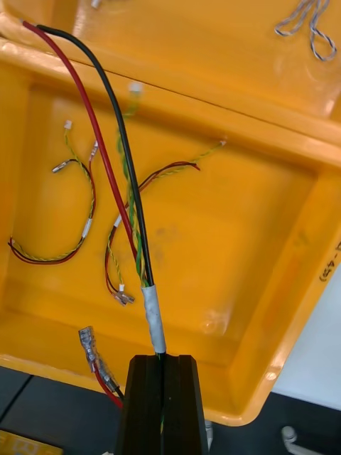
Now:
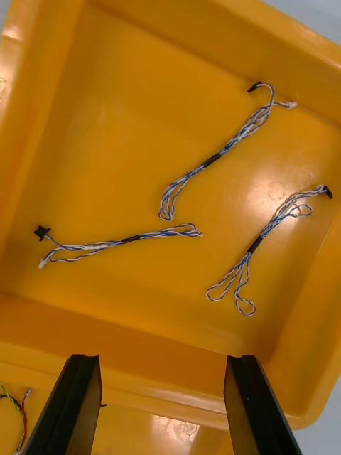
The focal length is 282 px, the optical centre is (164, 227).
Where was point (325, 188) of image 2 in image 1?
out of view
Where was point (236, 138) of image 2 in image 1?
out of view
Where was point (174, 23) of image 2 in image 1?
out of view
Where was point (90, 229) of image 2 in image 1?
out of view
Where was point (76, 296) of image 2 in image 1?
[133, 44]
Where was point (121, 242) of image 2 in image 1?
out of view
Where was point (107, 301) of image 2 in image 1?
[165, 49]
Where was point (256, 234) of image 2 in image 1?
out of view
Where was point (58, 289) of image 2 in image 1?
[114, 36]
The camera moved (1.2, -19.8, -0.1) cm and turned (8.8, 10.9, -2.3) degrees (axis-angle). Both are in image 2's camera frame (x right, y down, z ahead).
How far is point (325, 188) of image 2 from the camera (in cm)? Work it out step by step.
In image 1: out of view, so can't triangulate
Depth by eye ≈ 28.7 cm
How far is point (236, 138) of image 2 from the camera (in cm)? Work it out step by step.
In image 1: out of view, so can't triangulate
Depth by eye ≈ 26.4 cm
